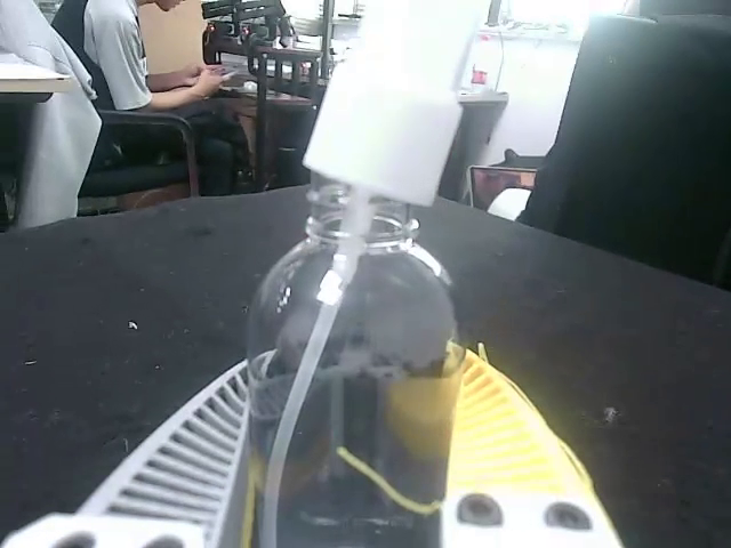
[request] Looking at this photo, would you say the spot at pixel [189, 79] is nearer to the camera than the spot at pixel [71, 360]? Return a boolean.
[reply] False
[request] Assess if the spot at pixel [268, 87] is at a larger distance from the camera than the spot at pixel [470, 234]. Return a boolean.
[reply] True
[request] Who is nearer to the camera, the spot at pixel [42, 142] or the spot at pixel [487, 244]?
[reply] The spot at pixel [487, 244]
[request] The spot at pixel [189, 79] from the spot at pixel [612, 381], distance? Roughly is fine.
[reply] Around 198 cm
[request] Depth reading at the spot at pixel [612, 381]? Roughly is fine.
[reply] Around 25 cm
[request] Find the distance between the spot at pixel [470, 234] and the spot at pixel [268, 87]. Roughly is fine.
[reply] Around 176 cm
